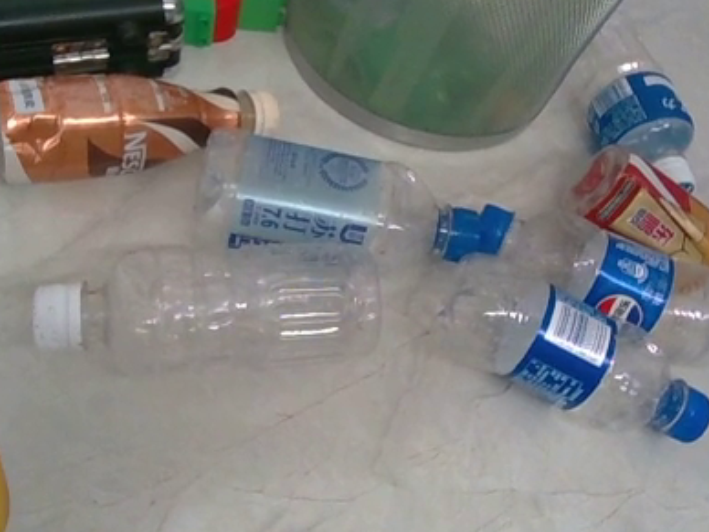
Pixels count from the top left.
[request] Suppose the length of the bottle at column 174, row 304 minus the length of the white cap at column 57, row 302 came out below zero. Must something have gone wrong?
[reply] Yes
[request] To crop the bottle at column 174, row 304 out of this picture while leaving the white cap at column 57, row 302 in, which edge, right or left, should the crop come from?
[reply] Right
[request] In a left-right mirrored copy of this photo, which side shows the white cap at column 57, row 302, left or right?
[reply] Right
[request] Compared with the white cap at column 57, row 302, is the bottle at column 174, row 304 the object that calls for a wider grip from the robot hand?
[reply] Yes
